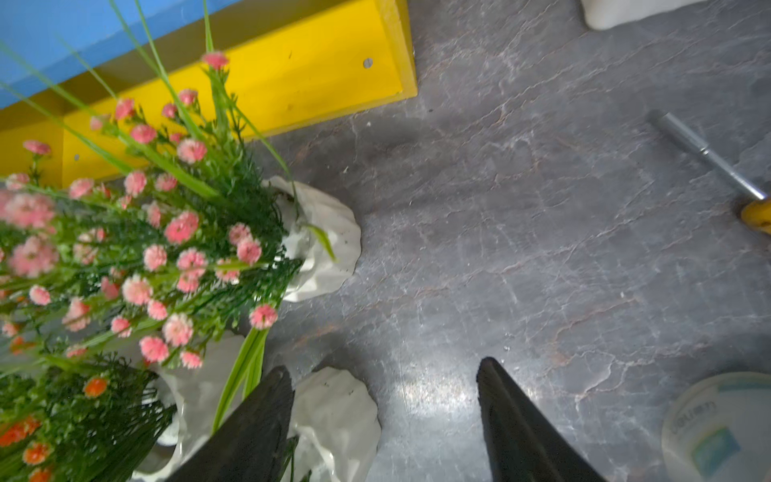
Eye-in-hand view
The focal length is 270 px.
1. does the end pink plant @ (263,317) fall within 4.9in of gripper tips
Yes
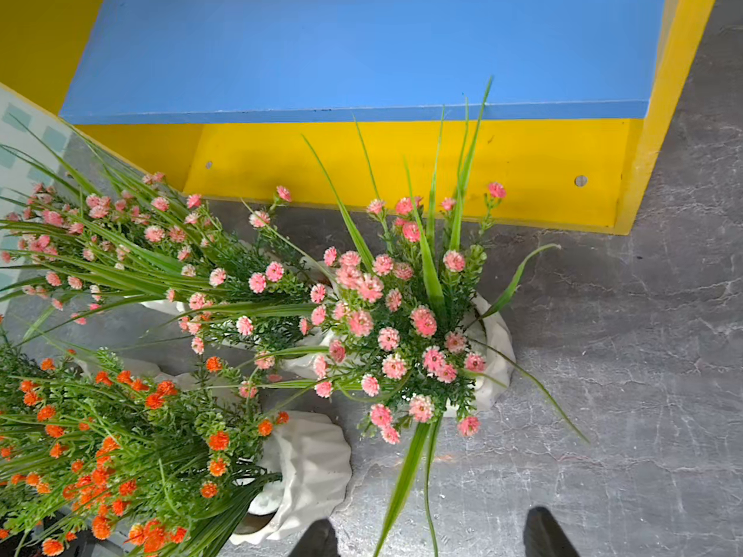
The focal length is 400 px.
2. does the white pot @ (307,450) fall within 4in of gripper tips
No
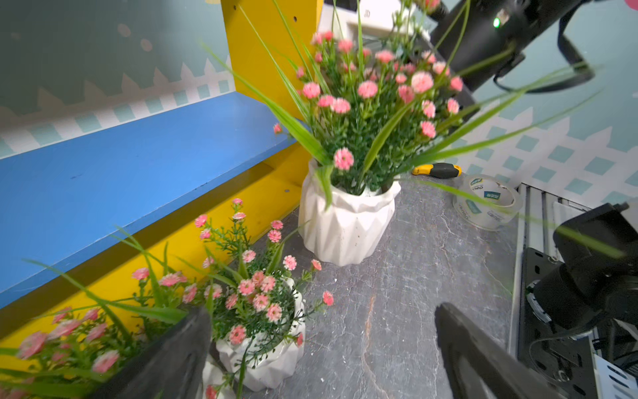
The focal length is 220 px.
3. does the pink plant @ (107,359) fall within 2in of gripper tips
No
